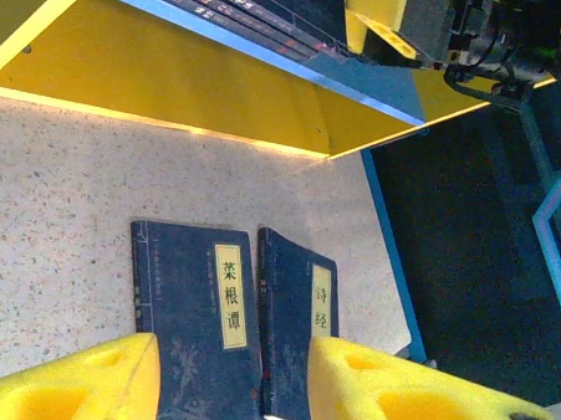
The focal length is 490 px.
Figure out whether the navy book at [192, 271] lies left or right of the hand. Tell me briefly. Left!
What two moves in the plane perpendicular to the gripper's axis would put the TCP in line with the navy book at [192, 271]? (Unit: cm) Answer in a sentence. Shift 3.5 centimeters to the left and 18.2 centimeters down.
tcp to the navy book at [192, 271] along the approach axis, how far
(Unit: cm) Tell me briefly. Around 26.6 centimeters forward.
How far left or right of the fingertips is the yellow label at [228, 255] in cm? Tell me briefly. Just about 0.5 centimeters to the left.
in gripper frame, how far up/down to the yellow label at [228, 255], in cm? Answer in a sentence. Go 19.2 centimeters down.
